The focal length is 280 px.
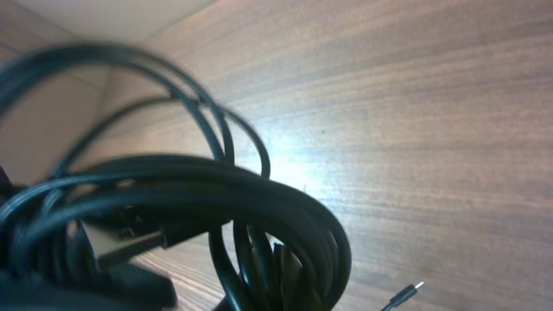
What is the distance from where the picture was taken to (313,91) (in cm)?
36.2

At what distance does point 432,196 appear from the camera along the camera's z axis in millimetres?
249

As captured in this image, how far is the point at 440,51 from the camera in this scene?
0.918 ft

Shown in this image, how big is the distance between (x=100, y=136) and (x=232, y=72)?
0.483m

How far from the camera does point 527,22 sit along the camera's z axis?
0.797ft

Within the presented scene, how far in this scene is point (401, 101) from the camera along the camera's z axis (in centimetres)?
29.0

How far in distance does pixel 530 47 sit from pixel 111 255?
331 millimetres

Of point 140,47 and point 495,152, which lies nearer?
point 495,152

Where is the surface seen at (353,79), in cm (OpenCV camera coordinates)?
(9.5, -8.9, 33.1)

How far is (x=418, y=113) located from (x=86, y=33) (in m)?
0.847

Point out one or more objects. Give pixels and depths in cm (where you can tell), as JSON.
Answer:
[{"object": "tiny plug", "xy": [406, 296], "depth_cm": 23.9}, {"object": "coiled cords", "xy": [258, 199]}]

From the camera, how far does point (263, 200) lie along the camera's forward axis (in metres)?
0.083

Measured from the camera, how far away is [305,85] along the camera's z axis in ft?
1.221

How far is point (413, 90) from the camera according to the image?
286mm

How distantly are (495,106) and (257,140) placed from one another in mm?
263

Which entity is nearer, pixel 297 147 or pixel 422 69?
pixel 422 69

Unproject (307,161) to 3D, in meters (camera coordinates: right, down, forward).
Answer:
(0.040, 0.009, 0.337)

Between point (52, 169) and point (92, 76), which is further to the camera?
point (92, 76)
